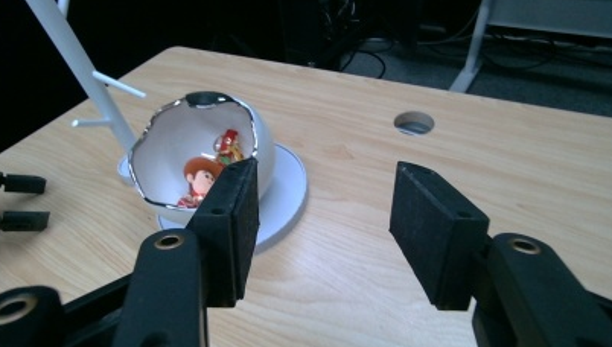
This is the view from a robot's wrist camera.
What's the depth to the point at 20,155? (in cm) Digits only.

48.8

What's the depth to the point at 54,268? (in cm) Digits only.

33.6

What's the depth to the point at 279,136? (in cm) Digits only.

44.1

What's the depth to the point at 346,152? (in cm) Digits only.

40.2

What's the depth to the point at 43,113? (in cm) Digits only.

88.2

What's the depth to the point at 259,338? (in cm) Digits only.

26.4

